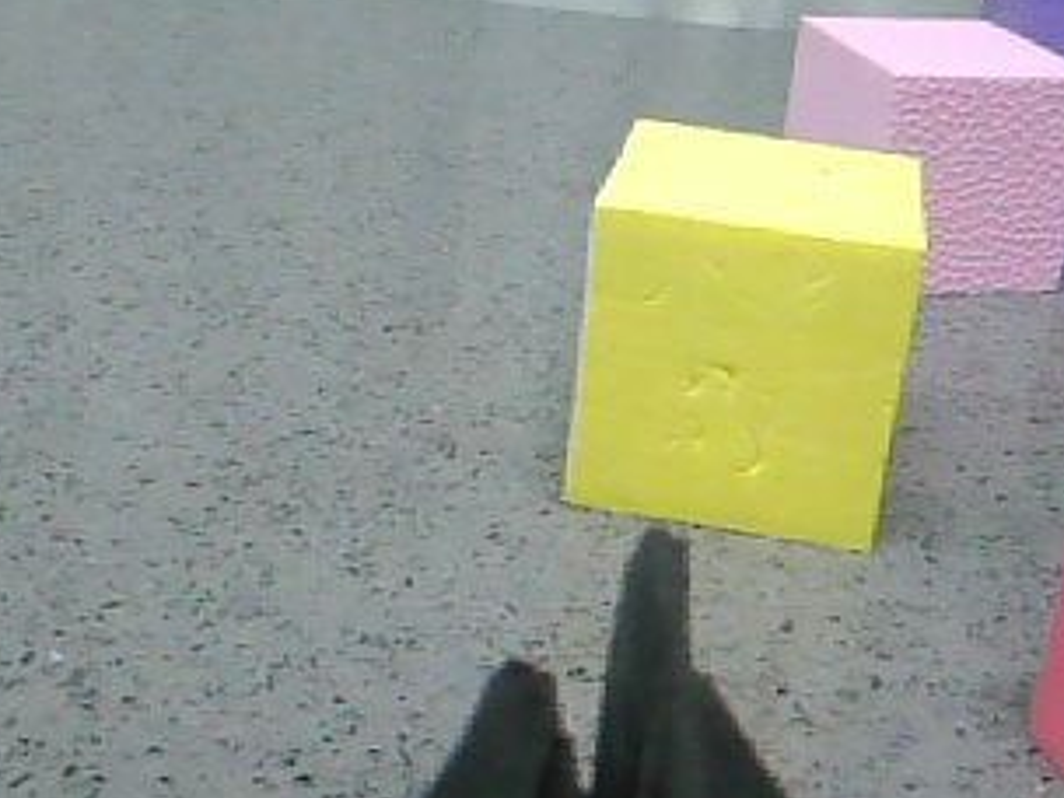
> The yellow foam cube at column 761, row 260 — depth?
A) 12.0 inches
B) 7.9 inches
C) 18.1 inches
A) 12.0 inches
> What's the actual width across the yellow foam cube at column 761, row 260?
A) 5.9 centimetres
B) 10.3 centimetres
A) 5.9 centimetres
